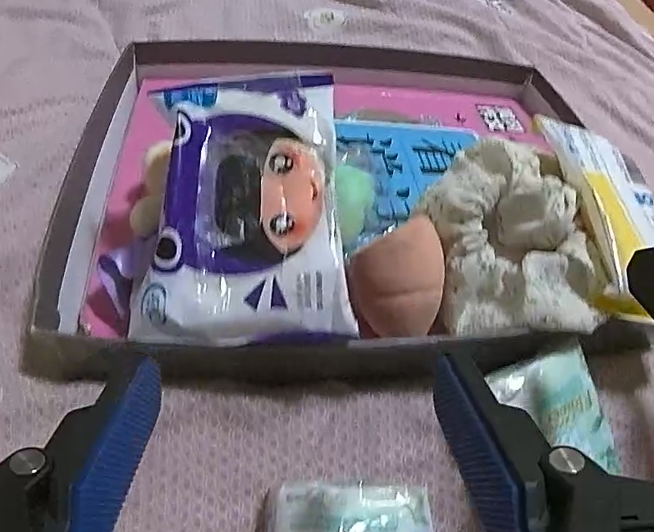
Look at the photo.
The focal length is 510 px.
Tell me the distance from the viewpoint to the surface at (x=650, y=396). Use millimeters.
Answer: 215 millimeters, roughly.
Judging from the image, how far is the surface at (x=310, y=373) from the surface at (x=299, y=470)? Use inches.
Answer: Around 1.5 inches.
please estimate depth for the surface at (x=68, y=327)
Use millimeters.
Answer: It's about 183 millimeters away.
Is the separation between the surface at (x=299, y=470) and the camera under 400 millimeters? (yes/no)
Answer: yes
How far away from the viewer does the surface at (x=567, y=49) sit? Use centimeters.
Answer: I'd say 42.2 centimeters.
